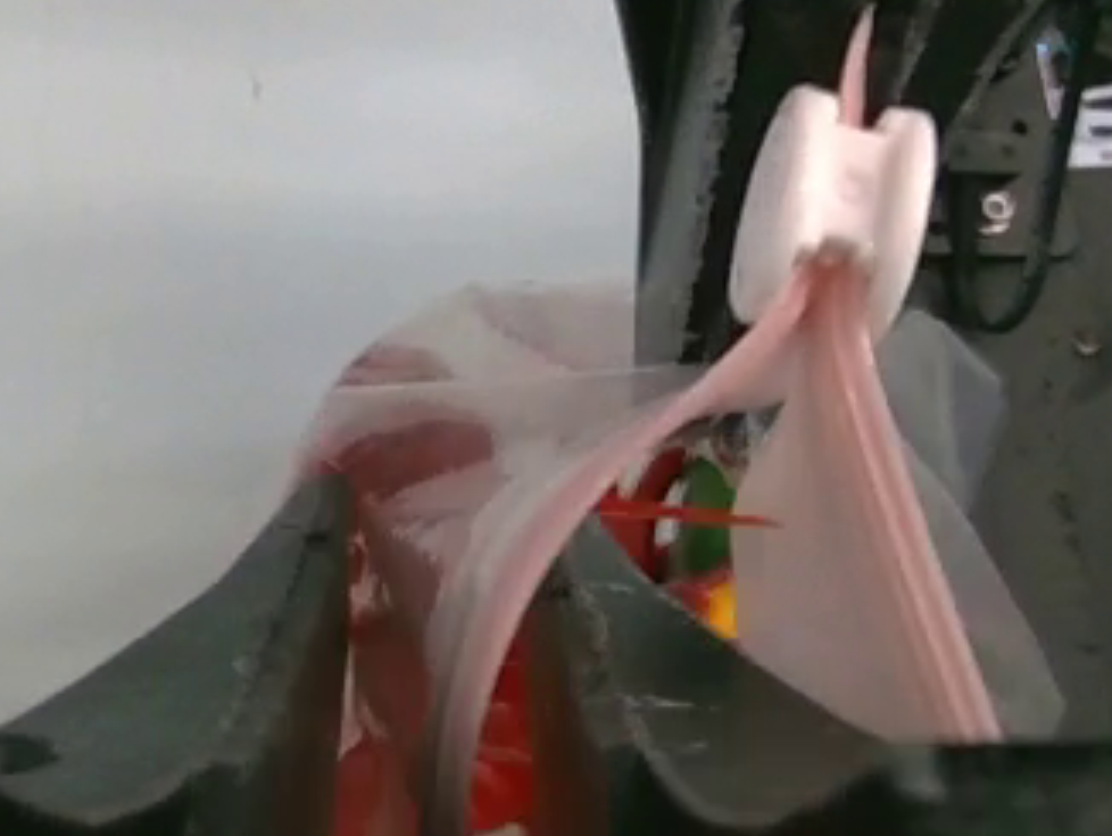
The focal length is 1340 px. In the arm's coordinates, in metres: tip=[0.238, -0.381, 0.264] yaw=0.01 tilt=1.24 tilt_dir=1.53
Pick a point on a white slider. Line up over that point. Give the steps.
White slider: at (834, 203)
Going straight down, the gripper lands at: (321, 714)
Error right in the image: about 0.019 m
Error up in the image: about 0.005 m
Image right, in the arm's axes = (cos(yaw), sin(yaw)) = (cos(0.01), sin(0.01)) = (1.000, 0.010)
Image up, in the arm's axes = (-sin(yaw), cos(yaw)) = (-0.010, 1.000)
Move = error right * image right + error up * image up = 0.019 * (1.000, 0.010) + 0.005 * (-0.010, 1.000) = (0.019, 0.005) m
Goal = tip + move = (0.238, -0.381) + (0.019, 0.005) = (0.257, -0.376) m
Length of the move = sqrt(0.019^2 + 0.005^2) = 0.01965 m
Lined up to begin with (within 0.02 m)? 0.01965 < 0.02, so yes
